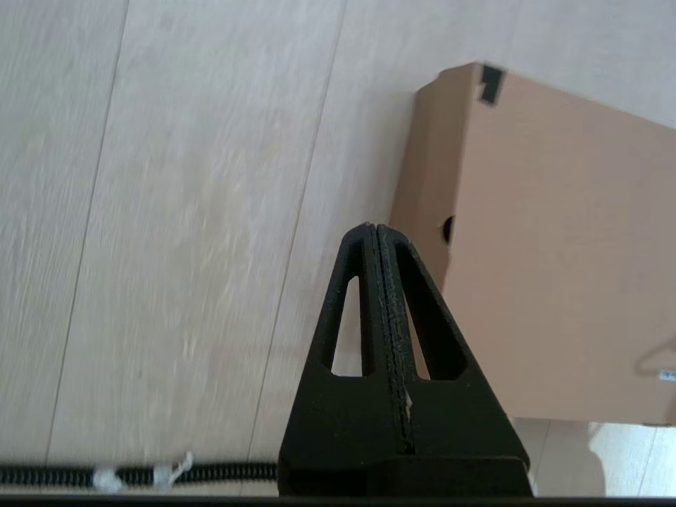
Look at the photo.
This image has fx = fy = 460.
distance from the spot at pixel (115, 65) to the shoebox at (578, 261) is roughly 46.6 cm
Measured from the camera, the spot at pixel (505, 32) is 52.7 cm away.
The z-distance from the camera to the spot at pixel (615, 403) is 44.0 cm.
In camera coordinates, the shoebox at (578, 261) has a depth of 42.5 cm.
